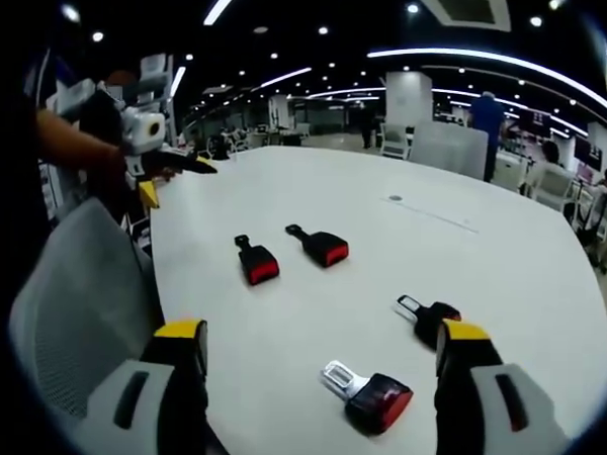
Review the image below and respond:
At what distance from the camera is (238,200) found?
62.0cm

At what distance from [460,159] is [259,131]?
18.283 ft

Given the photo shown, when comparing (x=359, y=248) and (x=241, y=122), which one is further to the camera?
(x=241, y=122)

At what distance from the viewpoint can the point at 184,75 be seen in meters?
3.474

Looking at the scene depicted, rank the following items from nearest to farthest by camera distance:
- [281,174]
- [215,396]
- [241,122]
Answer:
[215,396] < [281,174] < [241,122]

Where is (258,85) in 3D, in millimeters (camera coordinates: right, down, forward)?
(-1386, -4244, 5251)

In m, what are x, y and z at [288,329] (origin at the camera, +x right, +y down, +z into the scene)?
(-0.018, 0.119, 0.231)

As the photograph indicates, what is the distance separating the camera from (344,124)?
18.352 ft

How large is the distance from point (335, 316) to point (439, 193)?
57.3 centimetres

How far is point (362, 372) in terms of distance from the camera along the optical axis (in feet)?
0.566

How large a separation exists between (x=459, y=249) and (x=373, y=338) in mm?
265

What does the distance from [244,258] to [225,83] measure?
6427mm

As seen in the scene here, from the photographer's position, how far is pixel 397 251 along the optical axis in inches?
13.62

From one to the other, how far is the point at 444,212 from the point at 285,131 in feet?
18.278

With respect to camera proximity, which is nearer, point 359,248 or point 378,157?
point 359,248

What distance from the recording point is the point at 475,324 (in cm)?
18.7

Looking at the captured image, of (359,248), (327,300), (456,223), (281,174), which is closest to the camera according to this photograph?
(327,300)

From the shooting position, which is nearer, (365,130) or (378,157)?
(378,157)

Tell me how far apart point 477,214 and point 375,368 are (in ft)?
1.709

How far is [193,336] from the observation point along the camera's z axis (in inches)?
3.25

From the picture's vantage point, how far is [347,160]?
3.417 ft

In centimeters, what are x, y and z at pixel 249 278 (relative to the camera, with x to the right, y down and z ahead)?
(-7.9, 7.4, 29.7)

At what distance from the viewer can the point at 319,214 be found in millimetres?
494
